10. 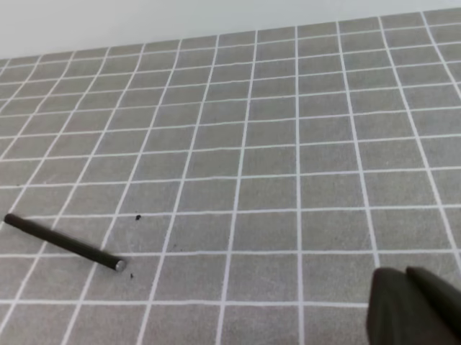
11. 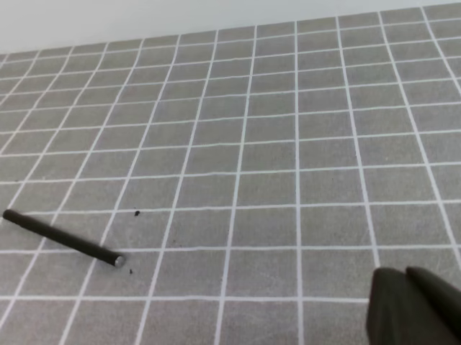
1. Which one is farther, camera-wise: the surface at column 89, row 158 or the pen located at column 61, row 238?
surface at column 89, row 158
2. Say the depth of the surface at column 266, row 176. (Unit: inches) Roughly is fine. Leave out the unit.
15
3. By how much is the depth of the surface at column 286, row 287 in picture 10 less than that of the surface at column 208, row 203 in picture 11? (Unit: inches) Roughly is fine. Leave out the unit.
3
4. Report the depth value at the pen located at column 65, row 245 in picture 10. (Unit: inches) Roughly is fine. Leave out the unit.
14
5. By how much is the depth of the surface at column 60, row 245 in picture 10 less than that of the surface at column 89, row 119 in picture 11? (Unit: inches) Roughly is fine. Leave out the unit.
5
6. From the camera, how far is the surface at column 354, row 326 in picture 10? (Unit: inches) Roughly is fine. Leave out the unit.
11
